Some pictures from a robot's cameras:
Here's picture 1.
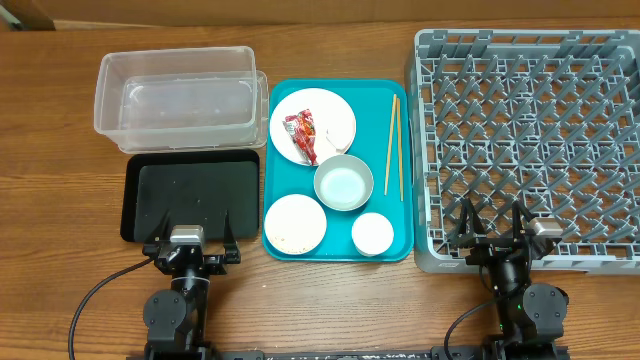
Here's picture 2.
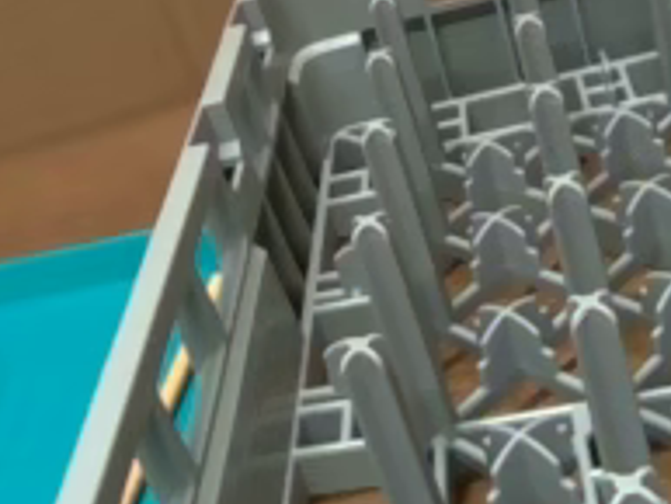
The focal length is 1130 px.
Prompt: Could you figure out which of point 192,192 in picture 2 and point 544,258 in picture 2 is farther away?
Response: Point 544,258 in picture 2

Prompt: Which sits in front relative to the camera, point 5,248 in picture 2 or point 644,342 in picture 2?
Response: Point 644,342 in picture 2

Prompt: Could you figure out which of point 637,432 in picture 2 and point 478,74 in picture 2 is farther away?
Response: Point 478,74 in picture 2

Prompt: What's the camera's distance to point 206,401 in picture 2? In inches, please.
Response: 12.0 in

